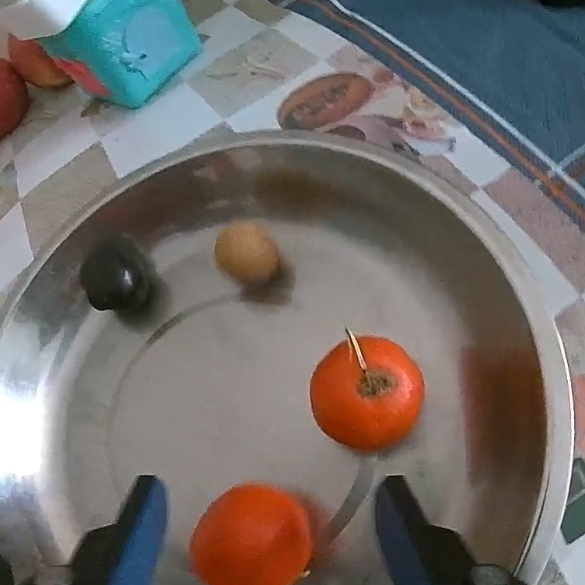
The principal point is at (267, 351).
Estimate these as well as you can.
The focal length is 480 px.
<question>Using the camera axes x right, y down, z forward, what are the x, y, z coordinates of the dark plum in cm?</question>
<answer>[-6.5, -3.6, 19.8]</answer>
